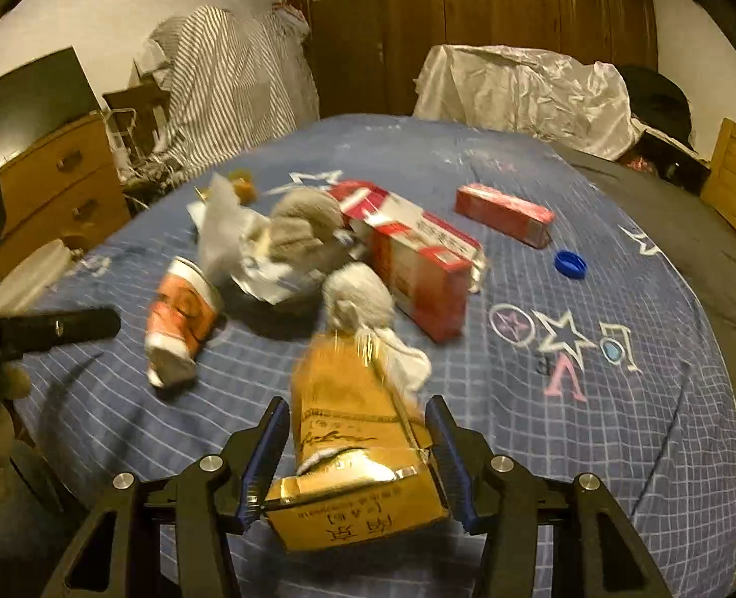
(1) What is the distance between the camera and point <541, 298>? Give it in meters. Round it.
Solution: ~0.25 m.
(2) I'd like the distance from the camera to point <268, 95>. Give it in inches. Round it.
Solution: ~55 in.
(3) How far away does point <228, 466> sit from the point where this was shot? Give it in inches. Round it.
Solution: ~3 in.
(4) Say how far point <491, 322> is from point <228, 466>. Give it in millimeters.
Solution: ~207 mm.
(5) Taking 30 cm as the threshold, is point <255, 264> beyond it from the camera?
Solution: No.
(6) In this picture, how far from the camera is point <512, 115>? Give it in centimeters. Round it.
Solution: ~117 cm.
